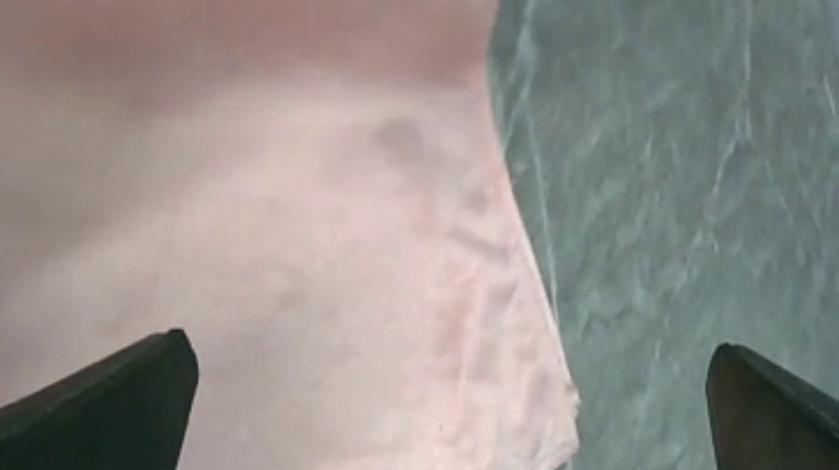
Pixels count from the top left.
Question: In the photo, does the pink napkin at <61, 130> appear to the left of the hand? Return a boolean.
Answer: True

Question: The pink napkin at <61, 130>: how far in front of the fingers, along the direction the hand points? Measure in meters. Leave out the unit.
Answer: 0.10

